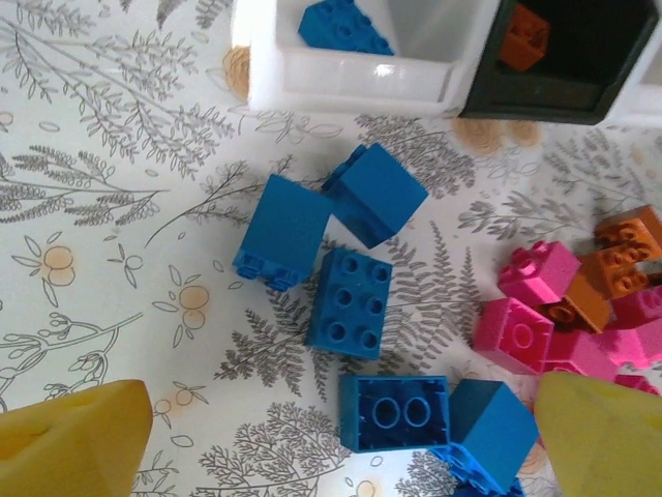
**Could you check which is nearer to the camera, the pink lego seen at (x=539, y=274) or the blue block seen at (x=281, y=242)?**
blue block

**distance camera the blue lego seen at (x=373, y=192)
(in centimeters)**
19.5

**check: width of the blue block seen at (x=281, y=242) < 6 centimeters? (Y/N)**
Y

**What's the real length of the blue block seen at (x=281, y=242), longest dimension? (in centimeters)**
4.6

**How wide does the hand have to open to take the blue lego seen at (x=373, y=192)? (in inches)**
1.7

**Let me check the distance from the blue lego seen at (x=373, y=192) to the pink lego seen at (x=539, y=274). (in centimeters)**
10.4

